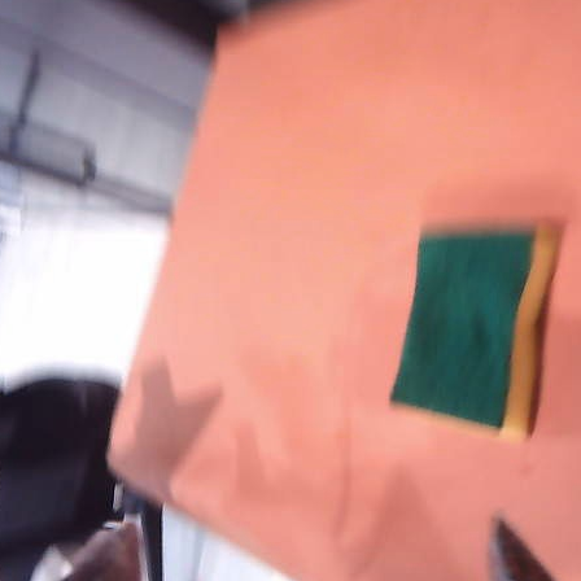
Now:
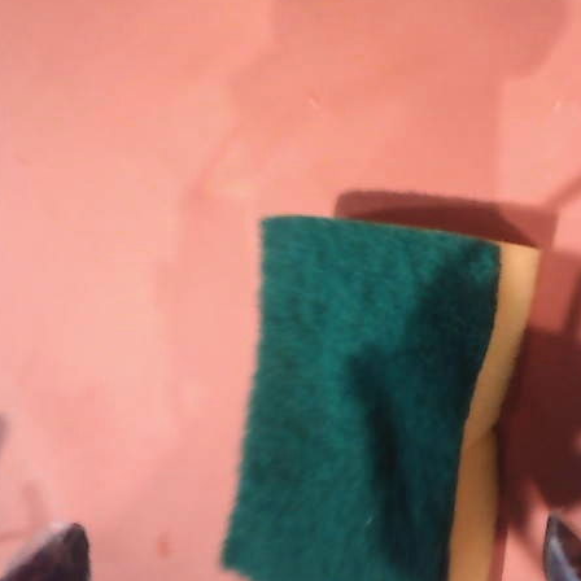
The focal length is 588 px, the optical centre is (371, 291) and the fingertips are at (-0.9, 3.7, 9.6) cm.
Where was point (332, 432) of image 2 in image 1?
[452, 324]
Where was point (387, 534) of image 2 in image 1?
[479, 366]
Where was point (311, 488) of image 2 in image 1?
[442, 350]
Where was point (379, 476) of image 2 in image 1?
[475, 343]
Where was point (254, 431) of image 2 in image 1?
[410, 332]
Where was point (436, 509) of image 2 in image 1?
[503, 355]
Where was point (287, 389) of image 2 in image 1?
[429, 308]
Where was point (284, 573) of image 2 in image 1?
[426, 393]
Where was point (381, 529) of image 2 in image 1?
[476, 367]
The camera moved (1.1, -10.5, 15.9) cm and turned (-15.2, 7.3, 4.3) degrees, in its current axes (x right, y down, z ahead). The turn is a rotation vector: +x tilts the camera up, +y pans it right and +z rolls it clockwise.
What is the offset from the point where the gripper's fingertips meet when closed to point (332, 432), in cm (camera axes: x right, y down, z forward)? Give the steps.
Same point in image 1: (452, 324)
Lens distortion: small
Without the rotation = (452, 324) rotated by (15.2, -7.3, -4.3) degrees = (373, 163)
Shift in y = 163 - 432 = -269 px
Pixels from centre = 163 - 291 = -128 px
Depth = (focal length * move down - pixels from centre * move ahead) / shift = (588 * (-10.5) - (-128) * 15.9) / (-269) = (-6174 - (-2035.2)) / (-269) = -4138.8 / (-269) = 15.4 cm
Right of the camera = (x - centre x) * depth / focal length = (332 - 371) * 15.4 / 588 = -1.0 cm
Down from the camera = (y - centre y) * depth / focal length = (432 - 291) * 15.4 / 588 = 3.7 cm
From the fingertips = (right, down, depth) - fingertips = (-1.0, 3.7, 15.4) - (-0.9, 3.7, 9.6) = (-0.1, 0.0, 5.8) cm
If I closed now, would that point be between the fingertips? no
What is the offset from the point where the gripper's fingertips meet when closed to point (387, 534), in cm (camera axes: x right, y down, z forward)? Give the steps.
Same point in image 1: (479, 366)
Lens distortion: small
Without the rotation = (479, 366) rotated by (15.2, -7.3, -4.3) degrees = (402, 204)
Shift in y = 204 - 534 = -330 px
Pixels from centre = 204 - 291 = -87 px
Depth = (focal length * move down - pixels from centre * move ahead) / shift = (588 * (-10.5) - (-87) * 15.9) / (-330) = (-6174 - (-1383.3)) / (-330) = -4790.7 / (-330) = 14.5 cm
Right of the camera = (x - centre x) * depth / focal length = (387 - 371) * 14.5 / 588 = 0.4 cm
Down from the camera = (y - centre y) * depth / focal length = (534 - 291) * 14.5 / 588 = 6.0 cm
From the fingertips = (right, down, depth) - fingertips = (0.4, 6.0, 14.5) - (-0.9, 3.7, 9.6) = (1.3, 2.3, 4.9) cm
If I closed now, would that point be between the fingertips? no
